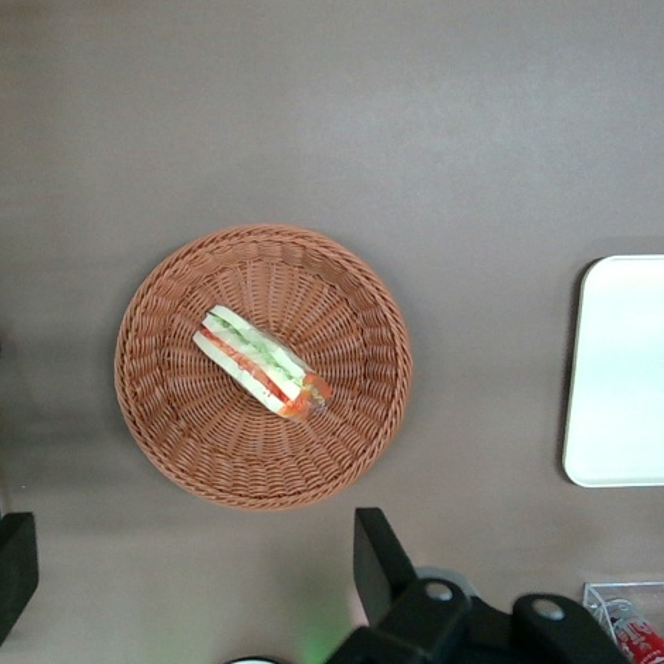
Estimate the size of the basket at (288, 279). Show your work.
Real span ≈ 29.1 cm
Edge pixels: (160, 470), (365, 265)
Span in the image = √((365 - 160)² + (470 - 265)²) = 290 px
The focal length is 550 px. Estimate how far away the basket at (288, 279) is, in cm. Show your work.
Depth = focal length × real span / span in the image = 550 × 29.1 / 290 = 55.2 cm
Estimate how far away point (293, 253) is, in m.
0.544
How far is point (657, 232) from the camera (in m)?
0.580
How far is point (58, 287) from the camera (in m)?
0.578
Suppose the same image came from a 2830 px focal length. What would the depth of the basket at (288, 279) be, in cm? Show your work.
Depth = focal length × real span / span in the image = 2830 × 29.1 / 290 = 284.0 cm
